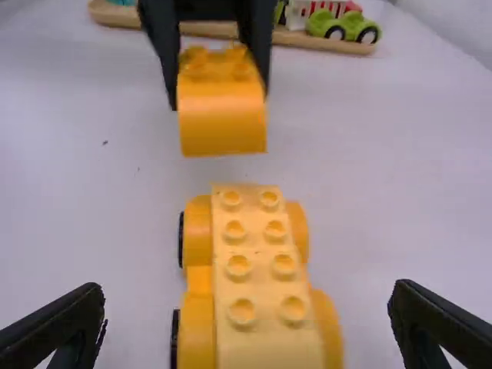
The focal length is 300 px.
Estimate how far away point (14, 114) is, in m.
0.219
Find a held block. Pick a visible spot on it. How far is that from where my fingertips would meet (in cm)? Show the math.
Where the fingertips would meet: pixel (249, 298), depth: about 9.5 cm
Held block: pixel (221, 115), depth: about 10.7 cm
Ahead = object depth - fingertip depth = 10.7 - 9.5 = 1.2 cm
Right of the fingertips: about -1.0 cm
Down from the fingertips: about -6.0 cm
Total distance = sqrt(ahead^2 + right^2 + down^2) = sqrt(1.2^2 + (-1.0)^2 + (-6.0)^2) = 6.2 cm
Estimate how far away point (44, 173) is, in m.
0.181
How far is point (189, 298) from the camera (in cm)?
11.0
